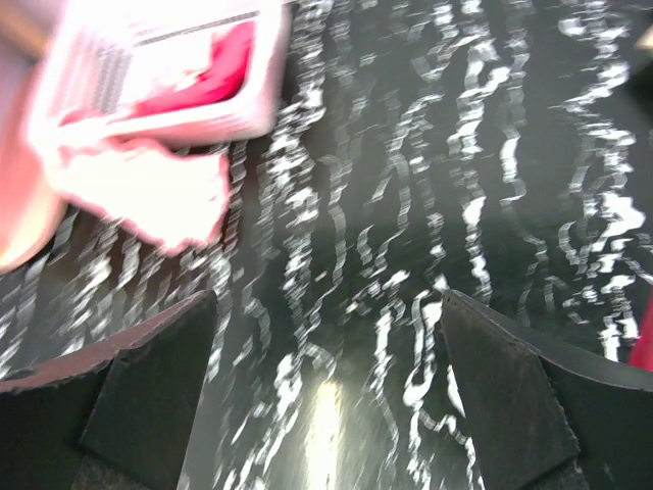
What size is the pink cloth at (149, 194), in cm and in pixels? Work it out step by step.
Physical size ~ 21.7 cm
Opposite edges: (50, 174), (226, 210)
Size in pixels = sqrt((226 - 50)**2 + (210 - 174)**2) = 180 px
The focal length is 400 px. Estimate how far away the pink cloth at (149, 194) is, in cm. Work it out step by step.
Distance from the camera = focal length * physical size / size in pixels = 400 * 21.7 / 180 = 48.2 cm
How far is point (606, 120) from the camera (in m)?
0.381
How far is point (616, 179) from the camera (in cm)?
36.2
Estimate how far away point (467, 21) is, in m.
0.468
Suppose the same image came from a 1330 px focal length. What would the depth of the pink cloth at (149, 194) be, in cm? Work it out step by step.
Distance from the camera = focal length * physical size / size in pixels = 1330 * 21.7 / 180 = 160.3 cm
